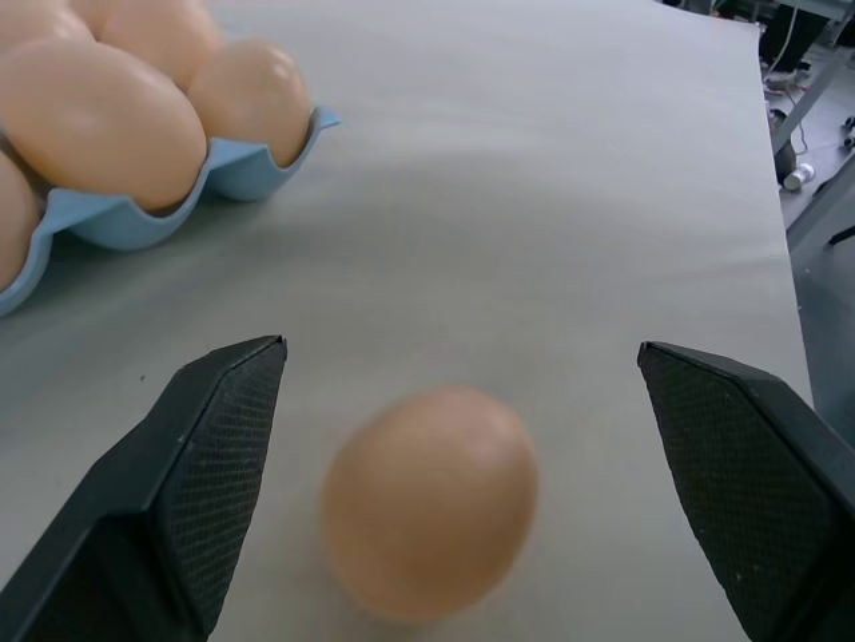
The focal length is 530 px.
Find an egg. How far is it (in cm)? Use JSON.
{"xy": [432, 498], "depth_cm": 10.2}
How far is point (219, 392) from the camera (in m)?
0.071
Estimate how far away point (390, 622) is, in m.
0.095
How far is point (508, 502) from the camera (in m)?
0.105
